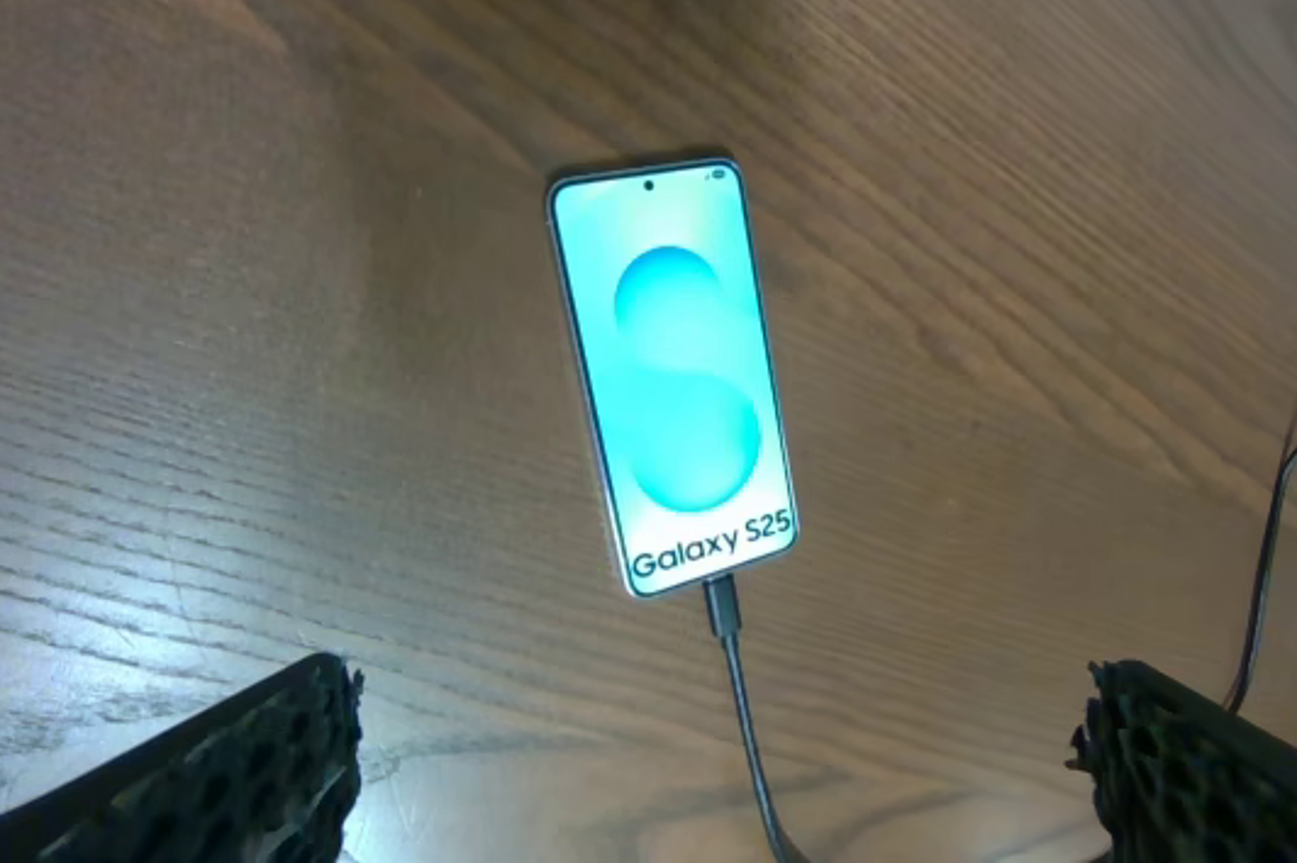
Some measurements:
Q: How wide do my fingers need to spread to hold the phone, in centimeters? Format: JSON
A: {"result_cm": 6.8}
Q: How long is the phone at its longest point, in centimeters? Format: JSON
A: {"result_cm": 14.5}
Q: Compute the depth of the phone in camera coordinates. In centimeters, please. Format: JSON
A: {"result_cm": 26.6}
